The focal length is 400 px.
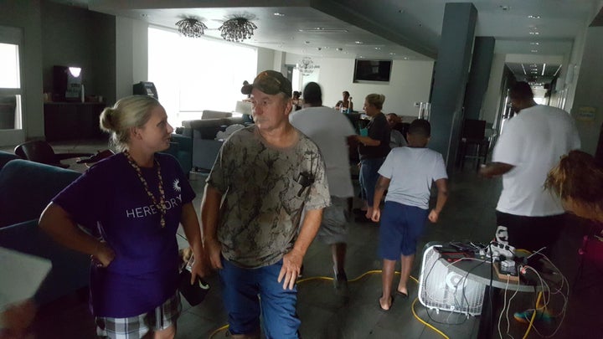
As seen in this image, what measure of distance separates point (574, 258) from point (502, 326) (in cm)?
207

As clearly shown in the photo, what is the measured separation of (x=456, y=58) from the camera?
6137mm

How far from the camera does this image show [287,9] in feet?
21.0

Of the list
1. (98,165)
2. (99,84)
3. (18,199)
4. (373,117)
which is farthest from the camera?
(99,84)

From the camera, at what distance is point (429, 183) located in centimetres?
273

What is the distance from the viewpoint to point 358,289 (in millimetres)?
3186

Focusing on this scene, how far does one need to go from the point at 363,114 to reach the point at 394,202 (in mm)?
9007

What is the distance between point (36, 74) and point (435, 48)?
11.5 meters

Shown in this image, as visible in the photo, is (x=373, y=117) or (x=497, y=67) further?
(x=497, y=67)

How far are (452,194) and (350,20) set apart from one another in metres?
3.67

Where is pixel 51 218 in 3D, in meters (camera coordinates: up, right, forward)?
(-0.17, -0.84, 1.35)

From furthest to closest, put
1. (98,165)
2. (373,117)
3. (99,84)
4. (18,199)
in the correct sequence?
(99,84)
(373,117)
(18,199)
(98,165)

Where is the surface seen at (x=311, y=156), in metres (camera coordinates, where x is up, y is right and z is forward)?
(0.05, 0.04, 1.69)

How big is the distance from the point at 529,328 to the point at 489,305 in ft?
3.07

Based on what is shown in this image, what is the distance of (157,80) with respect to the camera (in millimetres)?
11414

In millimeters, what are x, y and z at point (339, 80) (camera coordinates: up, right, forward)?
(3619, 1554, 16266)

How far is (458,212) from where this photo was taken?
564cm

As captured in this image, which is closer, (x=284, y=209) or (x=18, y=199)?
(x=284, y=209)

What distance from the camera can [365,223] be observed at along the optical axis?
16.0 feet

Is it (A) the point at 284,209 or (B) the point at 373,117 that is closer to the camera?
(A) the point at 284,209

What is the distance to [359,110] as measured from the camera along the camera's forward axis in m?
15.8

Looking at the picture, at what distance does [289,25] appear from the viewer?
815cm

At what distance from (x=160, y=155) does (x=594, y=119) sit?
264 inches
